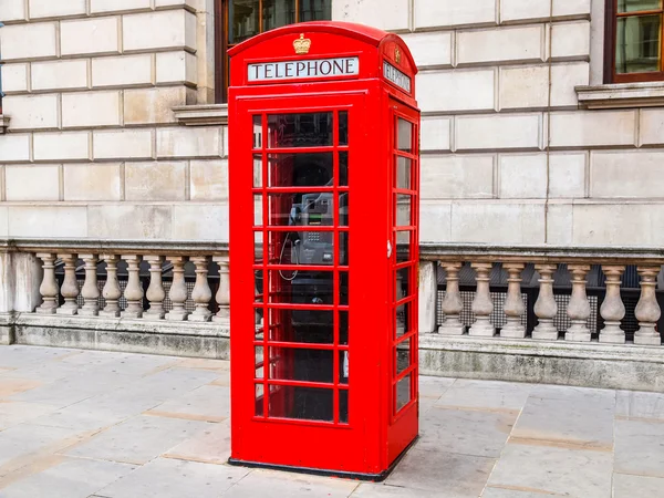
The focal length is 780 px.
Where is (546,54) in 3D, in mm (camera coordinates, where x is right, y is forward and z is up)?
(2597, 9500, 2355)

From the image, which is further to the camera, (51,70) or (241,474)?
(51,70)

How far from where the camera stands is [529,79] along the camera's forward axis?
959 centimetres

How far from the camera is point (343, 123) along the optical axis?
4250 mm

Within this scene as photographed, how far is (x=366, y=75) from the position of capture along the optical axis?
4195 mm

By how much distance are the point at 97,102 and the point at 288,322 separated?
8.03 m

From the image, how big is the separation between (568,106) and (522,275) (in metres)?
2.48

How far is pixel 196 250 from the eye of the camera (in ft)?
25.5

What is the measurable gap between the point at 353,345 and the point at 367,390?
26cm

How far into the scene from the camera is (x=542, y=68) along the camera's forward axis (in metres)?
9.54

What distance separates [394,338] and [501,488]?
1.02m

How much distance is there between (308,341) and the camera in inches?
177

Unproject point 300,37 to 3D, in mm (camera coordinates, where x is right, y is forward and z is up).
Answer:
(-175, 4340, 1174)

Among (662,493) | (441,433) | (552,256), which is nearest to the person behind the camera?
(662,493)

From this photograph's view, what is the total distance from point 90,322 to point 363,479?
4706mm

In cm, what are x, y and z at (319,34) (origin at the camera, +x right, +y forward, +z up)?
(-7, 430, 118)

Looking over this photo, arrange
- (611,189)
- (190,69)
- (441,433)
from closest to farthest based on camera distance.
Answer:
(441,433), (611,189), (190,69)

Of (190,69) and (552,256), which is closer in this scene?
(552,256)

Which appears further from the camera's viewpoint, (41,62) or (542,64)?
(41,62)

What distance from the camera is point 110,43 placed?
1130 cm

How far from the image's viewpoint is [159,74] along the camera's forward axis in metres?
11.1

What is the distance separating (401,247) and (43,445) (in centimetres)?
262

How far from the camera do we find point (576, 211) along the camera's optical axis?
9.41m
